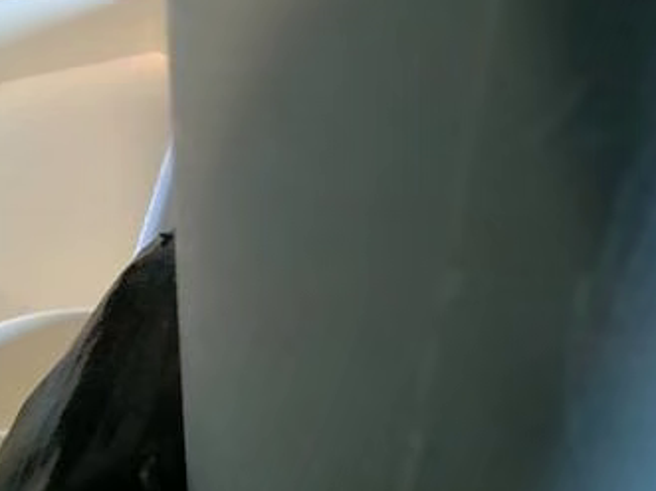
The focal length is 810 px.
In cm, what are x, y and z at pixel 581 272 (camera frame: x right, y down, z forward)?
(1.5, 0.1, 4.8)

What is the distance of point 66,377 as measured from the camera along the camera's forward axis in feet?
0.221

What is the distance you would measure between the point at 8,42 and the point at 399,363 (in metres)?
0.274

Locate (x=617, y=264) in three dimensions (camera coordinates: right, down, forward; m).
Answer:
(0.017, 0.001, 0.047)

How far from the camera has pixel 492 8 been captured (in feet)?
0.132

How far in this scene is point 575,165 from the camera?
4.4 centimetres

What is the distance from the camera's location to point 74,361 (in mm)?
69

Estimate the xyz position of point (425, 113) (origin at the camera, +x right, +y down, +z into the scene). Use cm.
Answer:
(0.5, -0.7, 4.4)

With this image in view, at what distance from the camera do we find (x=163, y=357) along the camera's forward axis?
6.7cm

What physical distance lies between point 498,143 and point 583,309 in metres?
0.012

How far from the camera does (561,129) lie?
0.043 meters

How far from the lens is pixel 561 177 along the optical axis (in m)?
0.045

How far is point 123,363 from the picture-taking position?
0.066m

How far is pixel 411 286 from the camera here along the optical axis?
0.050 metres

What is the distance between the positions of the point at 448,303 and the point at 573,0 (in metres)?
0.019
